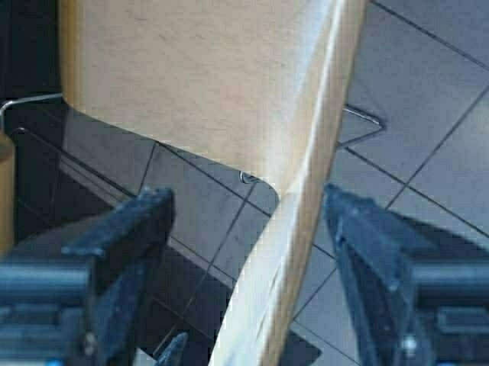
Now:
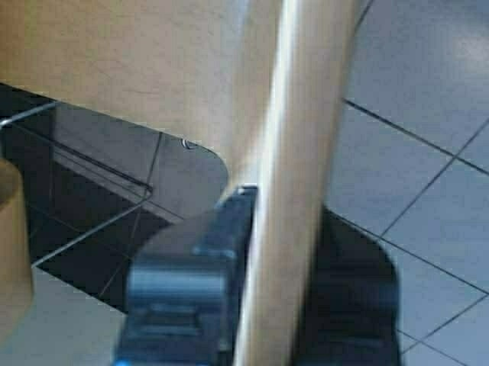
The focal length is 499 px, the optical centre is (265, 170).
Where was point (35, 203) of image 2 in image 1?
[39, 212]
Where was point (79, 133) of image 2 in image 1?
[84, 144]
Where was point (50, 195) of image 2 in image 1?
[53, 204]
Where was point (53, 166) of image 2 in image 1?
[58, 175]
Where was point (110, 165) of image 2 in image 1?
[108, 177]
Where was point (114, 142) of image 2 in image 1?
[114, 155]
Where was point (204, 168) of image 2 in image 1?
[190, 184]
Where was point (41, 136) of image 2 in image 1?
[51, 145]
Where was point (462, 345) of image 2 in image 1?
out of view
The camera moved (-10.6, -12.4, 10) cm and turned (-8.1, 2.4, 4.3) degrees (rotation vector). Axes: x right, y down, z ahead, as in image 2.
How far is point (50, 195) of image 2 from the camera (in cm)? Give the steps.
Same point in image 1: (53, 204)
Lens distortion: small
Corrected for the turn = (53, 204) rotated by (8.1, -2.4, -4.3) degrees = (29, 150)
Disparity in y = 150 - 195 = -45 px
Pixels from centre = 150 - 170 = -20 px
Depth = (focal length * move down - pixels from centre * move ahead) / disparity = (499 * (-12.4) - (-20) * 10) / (-45) = (-6187.6 - (-200)) / (-45) = -5987.6 / (-45) = 133.1 cm
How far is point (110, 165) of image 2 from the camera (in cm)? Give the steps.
Same point in image 1: (108, 177)
Lens distortion: small
Corrected for the turn = (108, 177) rotated by (8.1, -2.4, -4.3) degrees = (82, 119)
Disparity in y = 119 - 165 = -46 px
Pixels from centre = 119 - 170 = -51 px
Depth = (focal length * move down - pixels from centre * move ahead) / disparity = (499 * (-12.4) - (-51) * 10) / (-46) = (-6187.6 - (-510)) / (-46) = -5677.6 / (-46) = 123.4 cm
